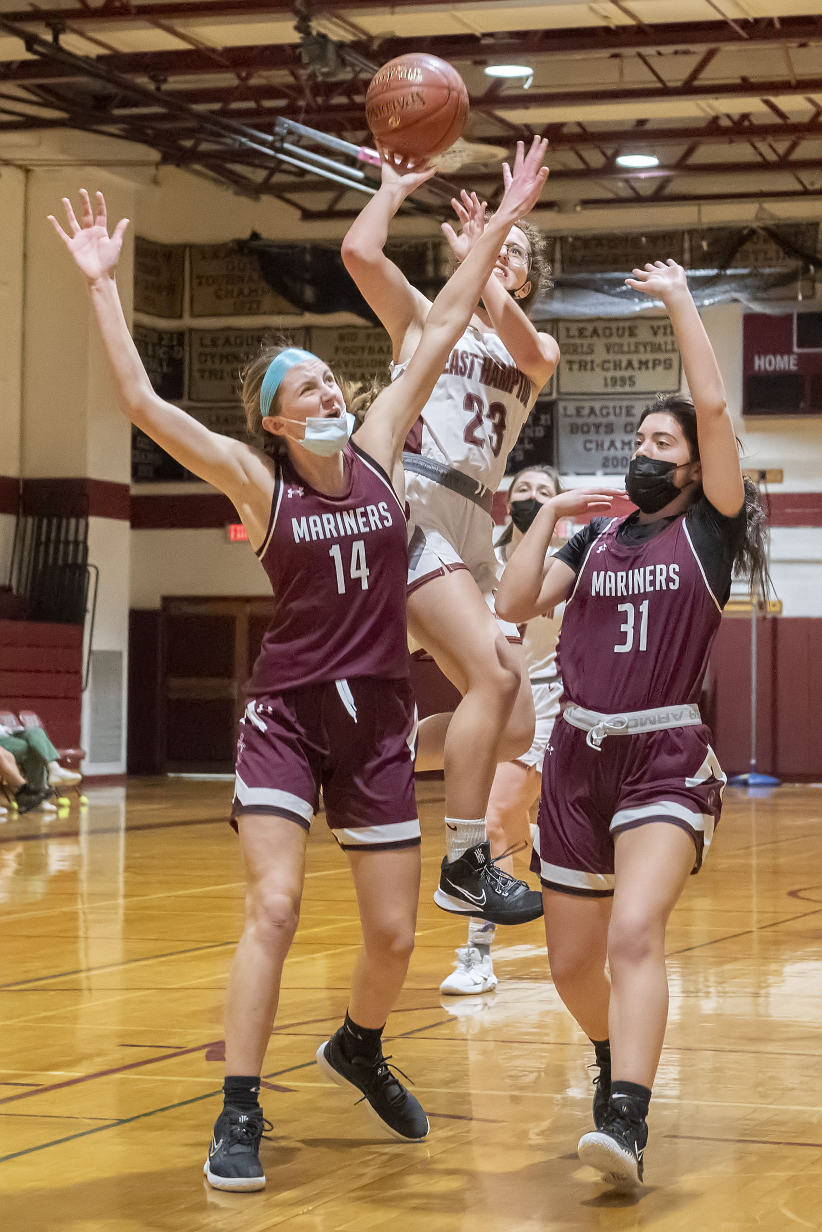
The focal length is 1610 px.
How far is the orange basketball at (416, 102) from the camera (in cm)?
430.5
